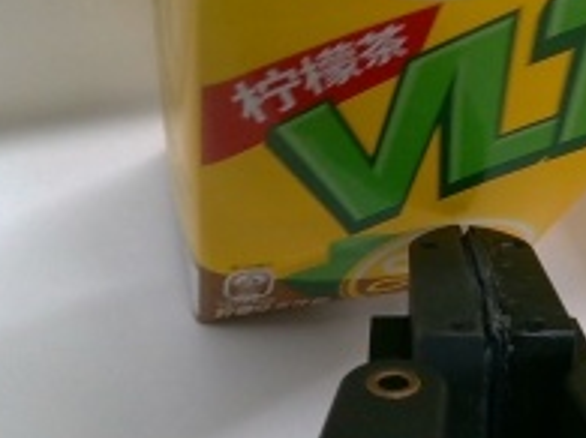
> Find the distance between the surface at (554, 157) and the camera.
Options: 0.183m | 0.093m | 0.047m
0.093m
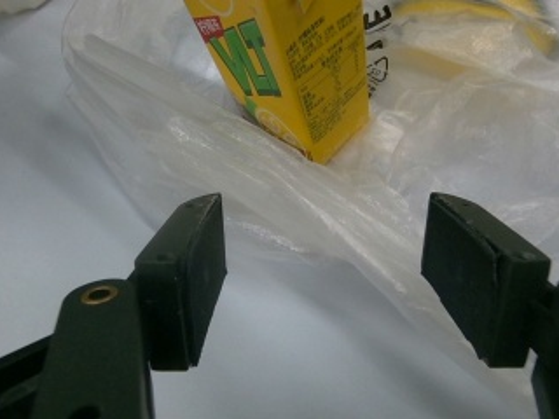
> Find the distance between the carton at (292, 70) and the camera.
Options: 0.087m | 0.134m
0.134m
